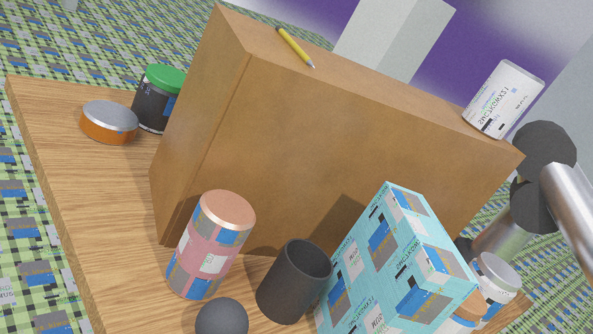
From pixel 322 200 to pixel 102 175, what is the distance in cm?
31.0

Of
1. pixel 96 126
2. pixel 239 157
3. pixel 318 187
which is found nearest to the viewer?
pixel 239 157

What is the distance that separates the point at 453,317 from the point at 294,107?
297 mm

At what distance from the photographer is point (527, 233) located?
0.821m

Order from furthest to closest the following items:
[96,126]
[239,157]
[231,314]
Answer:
1. [96,126]
2. [239,157]
3. [231,314]

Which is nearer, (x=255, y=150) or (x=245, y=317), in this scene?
(x=245, y=317)

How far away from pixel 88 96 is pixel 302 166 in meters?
0.441

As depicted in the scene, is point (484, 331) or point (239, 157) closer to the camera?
point (239, 157)

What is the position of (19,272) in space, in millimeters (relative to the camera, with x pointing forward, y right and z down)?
(1200, -770, 294)

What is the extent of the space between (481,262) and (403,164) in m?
0.239

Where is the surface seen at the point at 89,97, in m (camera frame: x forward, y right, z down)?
(0.751, -0.360, -0.120)

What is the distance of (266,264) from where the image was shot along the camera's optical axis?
0.617m

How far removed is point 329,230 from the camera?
644 mm

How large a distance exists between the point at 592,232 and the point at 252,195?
0.556 m

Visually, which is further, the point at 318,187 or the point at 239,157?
the point at 318,187

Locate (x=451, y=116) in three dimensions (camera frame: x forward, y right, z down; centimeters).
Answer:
(67.6, 24.2, -7.8)

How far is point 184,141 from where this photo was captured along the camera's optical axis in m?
0.539

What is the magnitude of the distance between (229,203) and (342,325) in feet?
0.647

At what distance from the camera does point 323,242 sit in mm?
658

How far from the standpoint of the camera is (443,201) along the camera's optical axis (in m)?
0.700

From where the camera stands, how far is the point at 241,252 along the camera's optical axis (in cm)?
60.6

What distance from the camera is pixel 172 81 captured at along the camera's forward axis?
2.372 ft

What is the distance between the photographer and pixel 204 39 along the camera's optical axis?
55.2 centimetres
